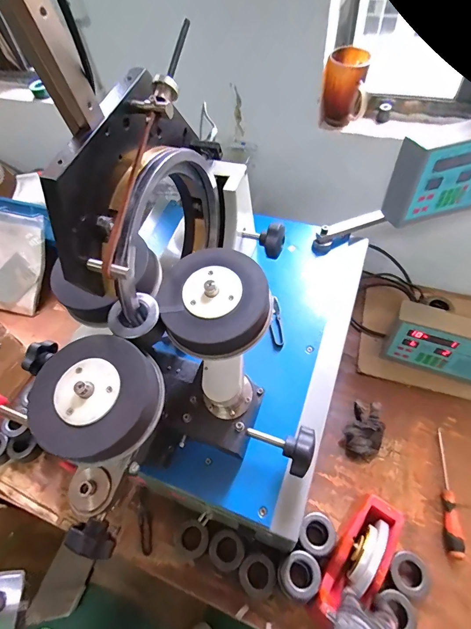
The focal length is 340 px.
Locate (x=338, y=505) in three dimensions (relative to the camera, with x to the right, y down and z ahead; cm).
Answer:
(19.5, 36.2, 65.0)

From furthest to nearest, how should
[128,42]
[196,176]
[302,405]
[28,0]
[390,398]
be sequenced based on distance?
1. [390,398]
2. [302,405]
3. [196,176]
4. [128,42]
5. [28,0]

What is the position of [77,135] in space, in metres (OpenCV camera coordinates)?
(-0.148, -0.168, 0.321)

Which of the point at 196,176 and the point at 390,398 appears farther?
the point at 390,398

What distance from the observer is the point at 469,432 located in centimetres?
72.3

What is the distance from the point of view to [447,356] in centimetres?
72.1

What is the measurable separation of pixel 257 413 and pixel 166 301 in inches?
10.07

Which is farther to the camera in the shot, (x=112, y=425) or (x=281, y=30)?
(x=281, y=30)

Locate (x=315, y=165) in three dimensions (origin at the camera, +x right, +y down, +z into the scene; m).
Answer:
(0.189, -0.351, 0.805)

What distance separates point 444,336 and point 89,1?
0.748 meters

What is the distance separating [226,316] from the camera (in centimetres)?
39.5

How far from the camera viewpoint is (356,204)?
82.7 cm

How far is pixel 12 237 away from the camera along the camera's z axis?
3.102ft

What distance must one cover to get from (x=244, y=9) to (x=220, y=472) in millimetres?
737

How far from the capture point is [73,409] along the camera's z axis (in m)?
0.355

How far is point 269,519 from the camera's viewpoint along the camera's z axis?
487 millimetres

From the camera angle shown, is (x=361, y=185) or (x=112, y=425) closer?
(x=112, y=425)

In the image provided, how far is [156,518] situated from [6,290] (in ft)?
2.442

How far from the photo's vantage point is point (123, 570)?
44.76 inches

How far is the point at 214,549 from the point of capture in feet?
1.950

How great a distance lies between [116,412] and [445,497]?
0.621 m

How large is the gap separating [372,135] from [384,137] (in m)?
0.025

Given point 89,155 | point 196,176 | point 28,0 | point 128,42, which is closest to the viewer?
point 28,0
